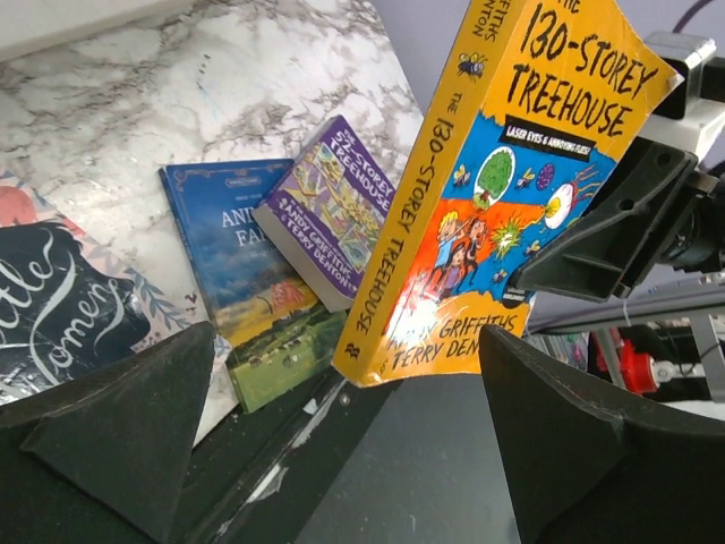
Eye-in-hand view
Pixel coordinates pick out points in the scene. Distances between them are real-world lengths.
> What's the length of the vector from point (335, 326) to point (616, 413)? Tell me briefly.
The estimated distance from point (616, 413) to point (335, 326) is 389 mm.
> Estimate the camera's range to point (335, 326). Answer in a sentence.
The estimated depth of point (335, 326) from the camera is 455 mm.
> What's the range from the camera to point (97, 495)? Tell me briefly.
The camera is separated from point (97, 495) by 84 mm.
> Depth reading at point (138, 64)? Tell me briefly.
The depth of point (138, 64) is 359 mm.
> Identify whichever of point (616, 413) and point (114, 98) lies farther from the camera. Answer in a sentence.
Comparing point (616, 413) with point (114, 98), the object at greater depth is point (114, 98).
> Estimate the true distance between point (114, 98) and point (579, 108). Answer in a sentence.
The actual distance between point (114, 98) and point (579, 108) is close to 326 mm.
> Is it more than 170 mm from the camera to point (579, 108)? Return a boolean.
True
